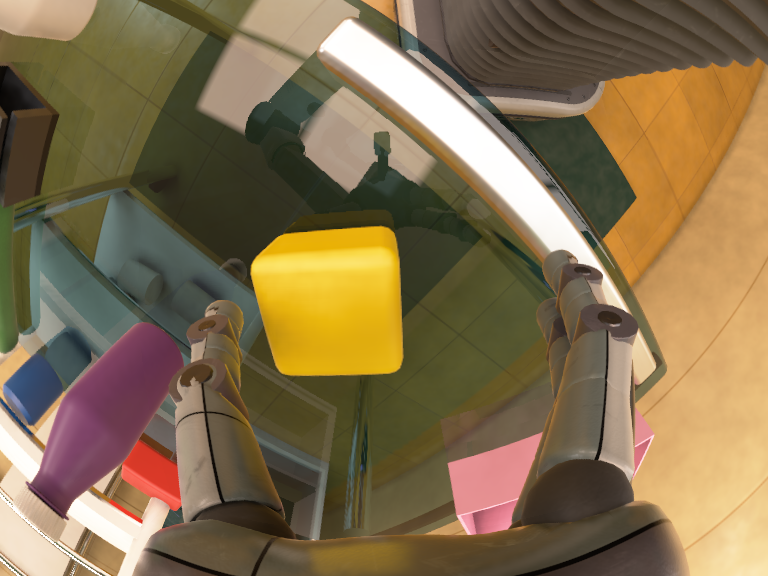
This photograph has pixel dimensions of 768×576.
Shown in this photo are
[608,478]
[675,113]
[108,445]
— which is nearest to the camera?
[608,478]

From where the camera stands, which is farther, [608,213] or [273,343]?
[608,213]

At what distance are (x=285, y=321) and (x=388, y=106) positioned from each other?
0.11 m

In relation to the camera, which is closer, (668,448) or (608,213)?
(668,448)

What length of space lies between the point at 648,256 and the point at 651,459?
77.4 cm

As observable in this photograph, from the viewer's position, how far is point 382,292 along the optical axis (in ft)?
0.45

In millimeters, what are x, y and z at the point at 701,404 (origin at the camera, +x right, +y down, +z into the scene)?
(917, 336, 520)

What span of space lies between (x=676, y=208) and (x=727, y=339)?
58.9cm

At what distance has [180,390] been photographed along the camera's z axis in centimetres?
7.1

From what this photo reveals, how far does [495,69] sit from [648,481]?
1085mm

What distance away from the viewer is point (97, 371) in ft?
0.46

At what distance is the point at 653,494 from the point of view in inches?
19.54

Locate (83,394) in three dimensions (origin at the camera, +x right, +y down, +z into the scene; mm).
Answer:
(-185, 65, 120)

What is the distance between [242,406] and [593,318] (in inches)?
4.07

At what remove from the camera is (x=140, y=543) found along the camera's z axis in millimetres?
197

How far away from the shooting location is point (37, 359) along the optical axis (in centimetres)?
22.3

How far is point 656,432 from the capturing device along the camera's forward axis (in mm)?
609

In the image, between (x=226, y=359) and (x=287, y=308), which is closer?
(x=226, y=359)

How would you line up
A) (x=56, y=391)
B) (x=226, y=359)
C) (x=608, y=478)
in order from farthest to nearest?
1. (x=56, y=391)
2. (x=226, y=359)
3. (x=608, y=478)

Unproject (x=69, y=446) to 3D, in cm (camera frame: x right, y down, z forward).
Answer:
(-17.9, 9.0, 9.5)

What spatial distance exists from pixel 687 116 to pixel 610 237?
0.67 meters

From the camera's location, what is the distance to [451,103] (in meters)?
0.12

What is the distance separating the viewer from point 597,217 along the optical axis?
34.22 inches
